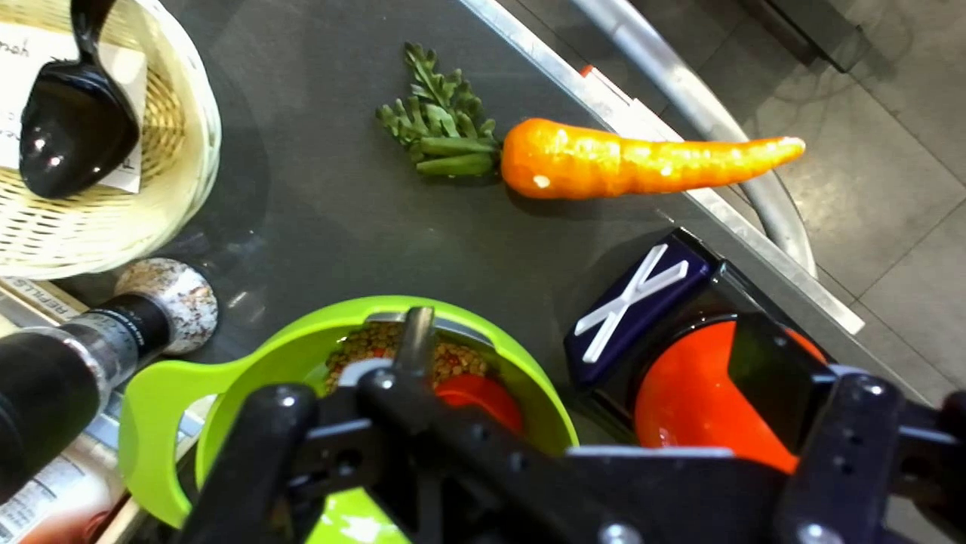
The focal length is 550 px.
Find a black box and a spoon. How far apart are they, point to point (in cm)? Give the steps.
Black box: pixel (641, 302), depth ≈ 27.8 cm
Spoon: pixel (75, 135), depth ≈ 27.8 cm
Gap in the image plane ≈ 29.7 cm
Depth gap = 27.8 - 27.8 = 0.0 cm
Distance = sqrt(gap in the image plane^2 + depth gap^2) = sqrt(29.7^2 + 0.0^2) = 29.7 cm
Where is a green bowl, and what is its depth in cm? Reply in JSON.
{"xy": [523, 362], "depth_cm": 25.6}
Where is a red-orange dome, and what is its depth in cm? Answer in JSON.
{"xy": [694, 393], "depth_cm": 23.1}
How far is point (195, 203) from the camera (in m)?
0.278
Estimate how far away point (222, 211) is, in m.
0.332
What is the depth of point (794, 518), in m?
0.072
